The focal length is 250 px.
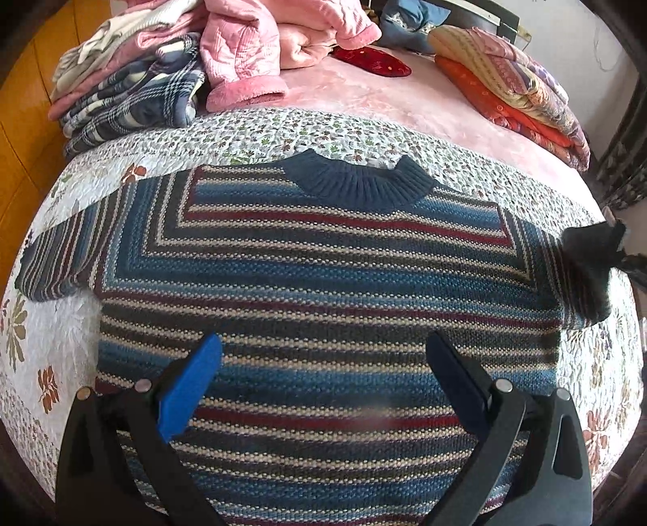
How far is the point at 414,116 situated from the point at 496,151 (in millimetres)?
203

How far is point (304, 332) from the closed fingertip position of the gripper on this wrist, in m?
0.072

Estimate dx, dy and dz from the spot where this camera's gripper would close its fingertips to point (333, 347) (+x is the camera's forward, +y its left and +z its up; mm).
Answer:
(63, -8, -31)

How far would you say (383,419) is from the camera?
17.0 centimetres

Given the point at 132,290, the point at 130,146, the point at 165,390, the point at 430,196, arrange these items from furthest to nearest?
1. the point at 130,146
2. the point at 430,196
3. the point at 132,290
4. the point at 165,390

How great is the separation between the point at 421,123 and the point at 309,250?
1.279 ft

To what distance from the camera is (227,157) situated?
310mm

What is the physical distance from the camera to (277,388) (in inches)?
6.86

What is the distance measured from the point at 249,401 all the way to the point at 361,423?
9.0cm

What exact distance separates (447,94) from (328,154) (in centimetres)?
55.6

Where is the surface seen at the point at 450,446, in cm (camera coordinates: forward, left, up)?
(15.7, -11.3, -16.1)

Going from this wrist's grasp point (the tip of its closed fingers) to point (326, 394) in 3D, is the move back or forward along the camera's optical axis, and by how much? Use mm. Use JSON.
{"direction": "forward", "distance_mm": 46}

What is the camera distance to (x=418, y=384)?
0.606 ft

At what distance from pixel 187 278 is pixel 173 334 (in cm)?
5.5

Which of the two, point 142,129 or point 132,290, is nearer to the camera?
point 132,290

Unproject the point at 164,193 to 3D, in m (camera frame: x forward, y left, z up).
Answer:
(0.259, 0.203, 0.092)

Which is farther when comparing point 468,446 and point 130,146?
point 130,146

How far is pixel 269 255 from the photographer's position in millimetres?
232

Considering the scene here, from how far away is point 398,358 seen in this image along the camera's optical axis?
0.193 metres

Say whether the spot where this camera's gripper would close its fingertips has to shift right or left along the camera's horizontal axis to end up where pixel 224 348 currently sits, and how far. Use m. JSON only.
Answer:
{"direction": "left", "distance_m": 0.081}

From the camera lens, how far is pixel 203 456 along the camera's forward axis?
13.9 cm

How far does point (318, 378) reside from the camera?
18.1 centimetres

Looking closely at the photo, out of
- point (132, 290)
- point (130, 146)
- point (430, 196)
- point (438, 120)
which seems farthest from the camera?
point (438, 120)

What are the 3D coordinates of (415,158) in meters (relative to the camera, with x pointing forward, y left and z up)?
(0.342, -0.140, 0.166)

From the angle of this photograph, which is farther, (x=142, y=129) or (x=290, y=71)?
(x=290, y=71)

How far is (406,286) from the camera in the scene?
227 millimetres

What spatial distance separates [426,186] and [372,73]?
532 millimetres
